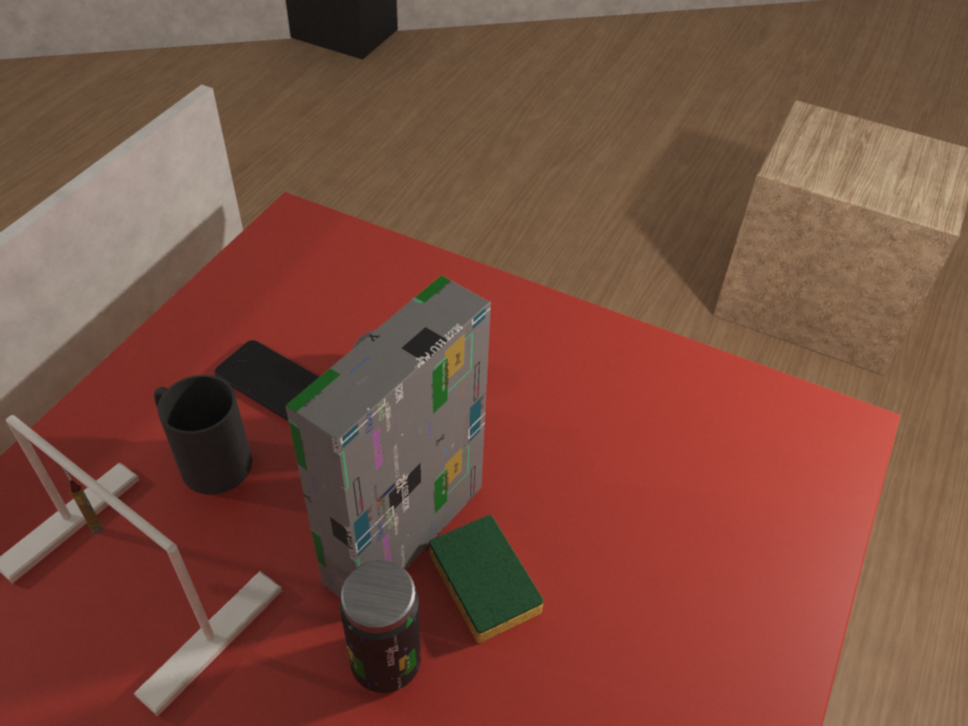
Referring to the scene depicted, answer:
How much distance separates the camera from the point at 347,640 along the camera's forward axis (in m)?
0.81

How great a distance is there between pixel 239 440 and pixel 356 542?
0.760ft

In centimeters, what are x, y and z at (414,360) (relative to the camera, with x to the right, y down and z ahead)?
(-5.8, -0.2, 75.2)

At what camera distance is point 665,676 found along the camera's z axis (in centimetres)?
88.1

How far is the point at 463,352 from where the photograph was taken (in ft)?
2.65

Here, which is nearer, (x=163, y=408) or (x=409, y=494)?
(x=409, y=494)

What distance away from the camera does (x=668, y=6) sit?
3357mm

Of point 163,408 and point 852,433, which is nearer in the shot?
point 163,408

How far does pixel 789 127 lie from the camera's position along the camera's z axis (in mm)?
2104

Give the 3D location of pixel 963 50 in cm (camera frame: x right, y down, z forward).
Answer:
(171.3, -111.7, 324.8)

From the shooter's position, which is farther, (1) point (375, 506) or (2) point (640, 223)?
(2) point (640, 223)

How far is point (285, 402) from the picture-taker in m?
1.08

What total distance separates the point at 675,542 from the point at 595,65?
2.44 meters

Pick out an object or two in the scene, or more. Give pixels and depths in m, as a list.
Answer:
- pen (85, 507): 0.866 m
- sponge (485, 577): 0.915 m

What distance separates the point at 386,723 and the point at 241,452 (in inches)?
12.89

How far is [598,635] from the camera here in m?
0.91

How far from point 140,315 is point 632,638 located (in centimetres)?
85.5

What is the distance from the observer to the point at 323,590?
36.61 inches
